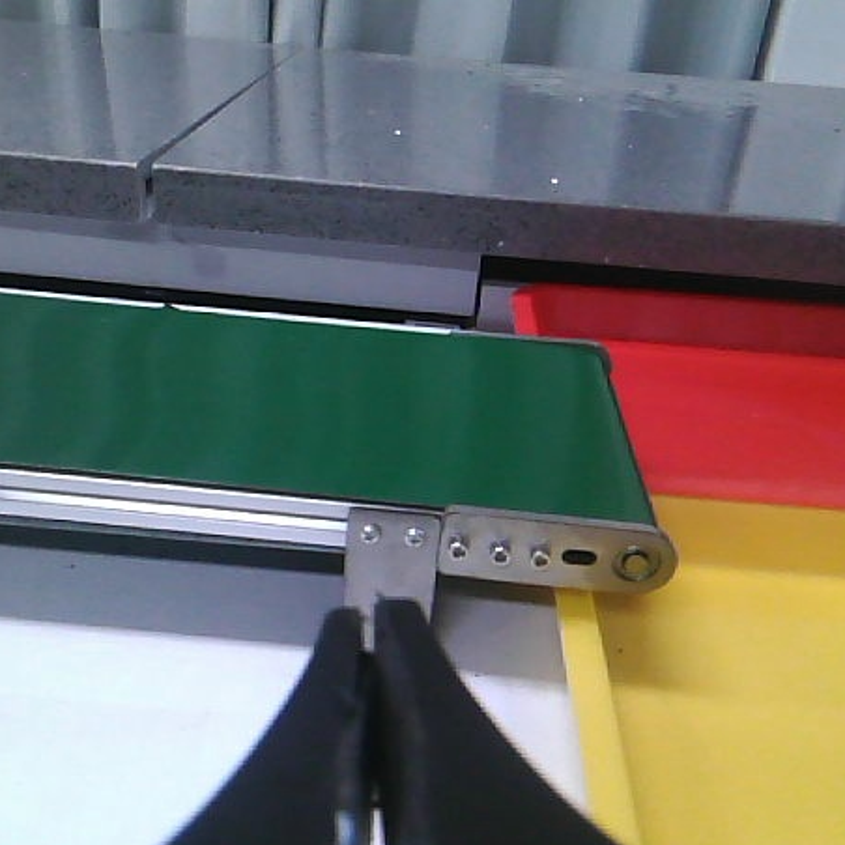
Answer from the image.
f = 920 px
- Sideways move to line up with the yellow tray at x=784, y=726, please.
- right: 5.7 inches
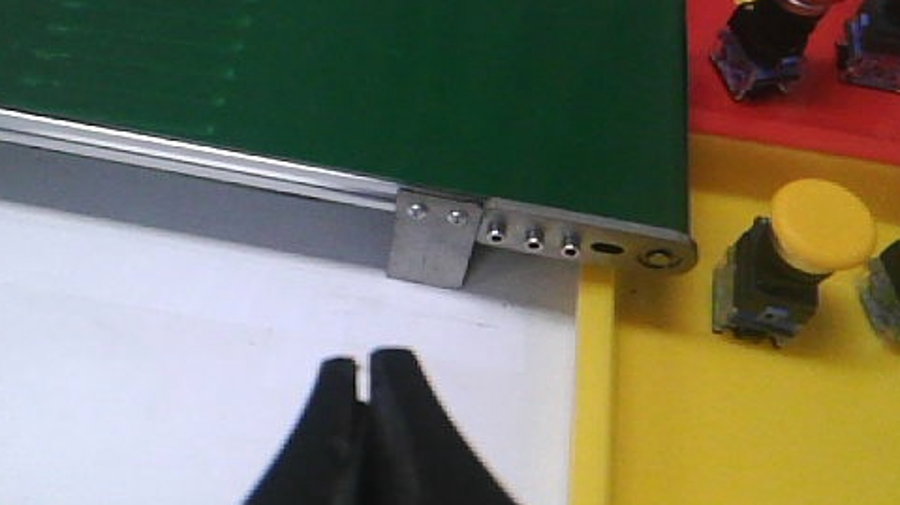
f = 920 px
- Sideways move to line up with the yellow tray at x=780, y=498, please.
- right: 6.1 inches
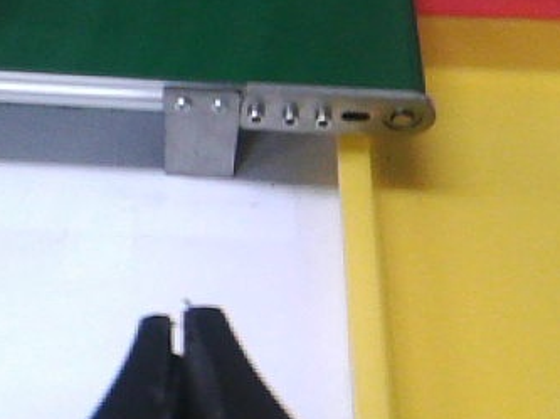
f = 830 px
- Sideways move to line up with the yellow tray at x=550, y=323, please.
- right: 6.1 inches
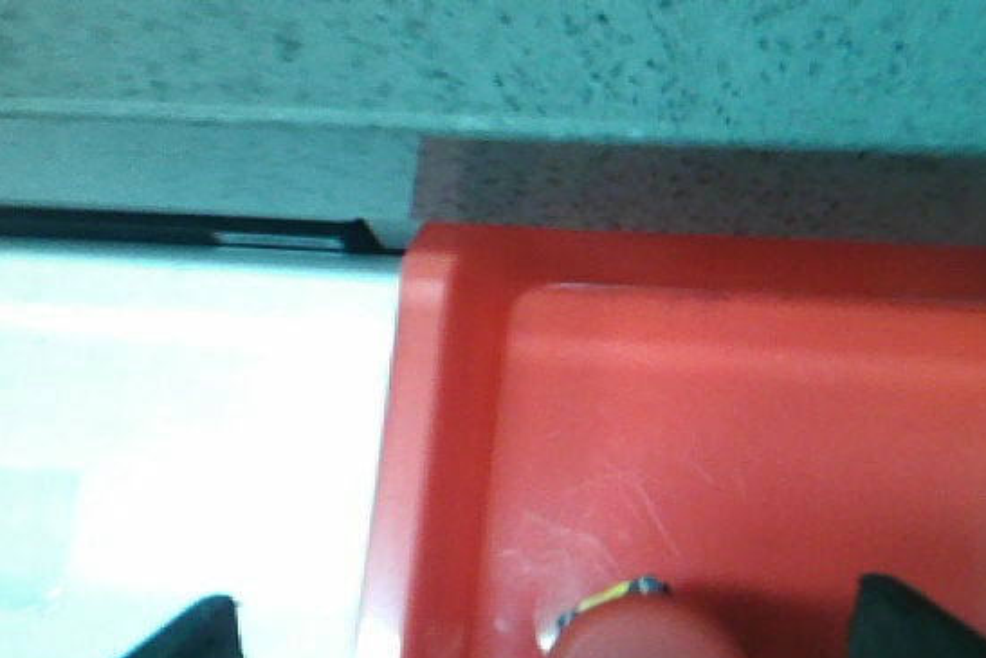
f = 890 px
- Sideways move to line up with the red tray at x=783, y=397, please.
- right: 2.4 inches
